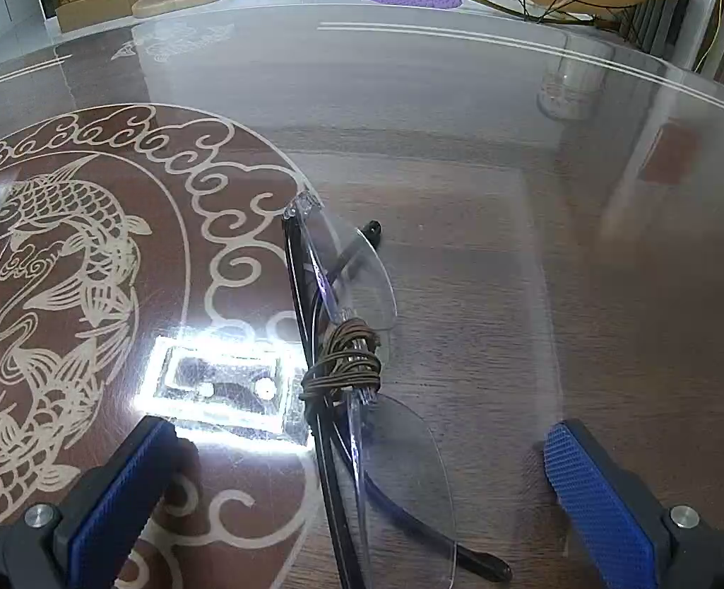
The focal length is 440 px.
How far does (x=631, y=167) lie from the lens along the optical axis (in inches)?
7.61

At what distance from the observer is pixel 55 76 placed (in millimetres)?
287

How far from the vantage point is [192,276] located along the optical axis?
0.464 feet

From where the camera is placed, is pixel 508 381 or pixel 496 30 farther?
pixel 496 30

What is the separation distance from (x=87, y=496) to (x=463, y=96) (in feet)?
0.81

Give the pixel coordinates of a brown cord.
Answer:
(342,363)

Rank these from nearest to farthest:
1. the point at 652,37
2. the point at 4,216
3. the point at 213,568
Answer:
the point at 213,568 → the point at 4,216 → the point at 652,37

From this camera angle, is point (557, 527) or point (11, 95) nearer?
point (557, 527)

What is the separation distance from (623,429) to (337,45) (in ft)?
0.94

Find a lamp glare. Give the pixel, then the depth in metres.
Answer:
(218, 377), 0.119 metres

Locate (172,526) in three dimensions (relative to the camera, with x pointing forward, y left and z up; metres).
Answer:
(0.093, 0.048, -0.059)

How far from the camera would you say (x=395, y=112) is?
210 mm

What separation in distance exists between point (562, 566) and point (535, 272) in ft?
0.32

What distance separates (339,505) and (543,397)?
0.213 feet

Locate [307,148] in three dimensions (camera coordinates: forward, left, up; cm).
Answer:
(18.8, 2.4, 6.6)

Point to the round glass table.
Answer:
(670,307)

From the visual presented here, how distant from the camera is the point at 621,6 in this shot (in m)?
1.26

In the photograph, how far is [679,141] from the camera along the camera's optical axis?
0.22 meters

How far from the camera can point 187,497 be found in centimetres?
9.8

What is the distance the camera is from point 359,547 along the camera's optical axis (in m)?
0.09
